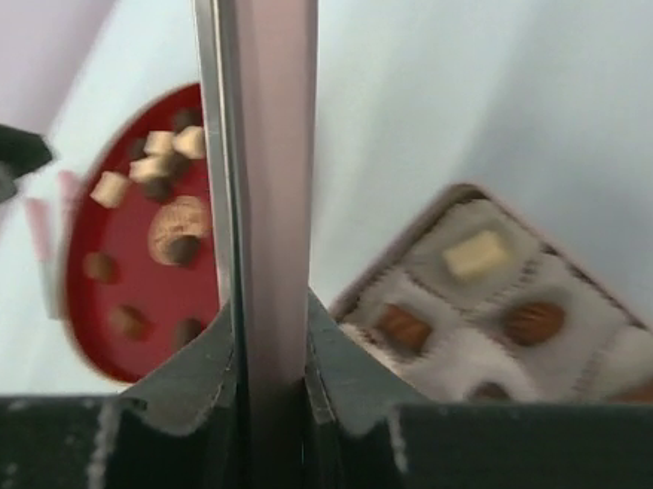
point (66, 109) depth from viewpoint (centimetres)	75.0
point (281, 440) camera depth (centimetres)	9.0
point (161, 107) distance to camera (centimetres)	60.8
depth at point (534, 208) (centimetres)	39.2
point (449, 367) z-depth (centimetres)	36.2
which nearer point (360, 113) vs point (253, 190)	point (253, 190)
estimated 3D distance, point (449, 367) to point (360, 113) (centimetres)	23.1
